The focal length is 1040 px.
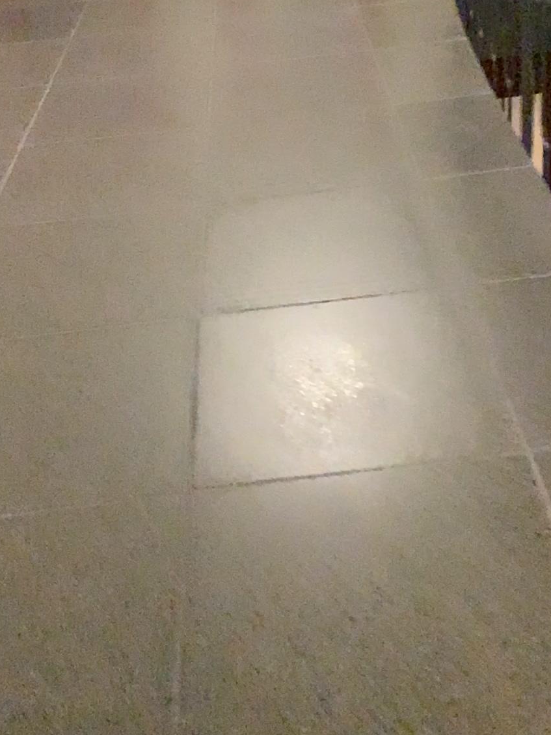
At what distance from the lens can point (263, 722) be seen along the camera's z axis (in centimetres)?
165

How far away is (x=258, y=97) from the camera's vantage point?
3972 millimetres

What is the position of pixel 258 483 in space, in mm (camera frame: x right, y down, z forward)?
(-33, 230, 2103)

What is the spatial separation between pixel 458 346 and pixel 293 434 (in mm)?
474

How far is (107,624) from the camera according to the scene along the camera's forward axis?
6.07ft

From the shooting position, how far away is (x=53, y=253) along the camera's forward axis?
120 inches

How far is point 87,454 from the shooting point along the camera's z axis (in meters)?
2.25

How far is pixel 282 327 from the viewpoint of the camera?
8.43 ft

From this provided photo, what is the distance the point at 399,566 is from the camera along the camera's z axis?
1.88 m

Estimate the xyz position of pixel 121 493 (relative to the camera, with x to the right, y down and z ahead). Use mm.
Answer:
(-308, 251, 2130)

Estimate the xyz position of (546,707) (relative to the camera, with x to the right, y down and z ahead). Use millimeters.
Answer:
(410, 513, 1597)

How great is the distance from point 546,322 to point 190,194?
132 centimetres

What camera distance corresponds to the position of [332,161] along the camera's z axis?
3.39m

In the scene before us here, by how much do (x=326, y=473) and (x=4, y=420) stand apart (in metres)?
0.77

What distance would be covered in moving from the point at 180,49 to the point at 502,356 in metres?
2.81

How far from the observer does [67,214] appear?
326 cm
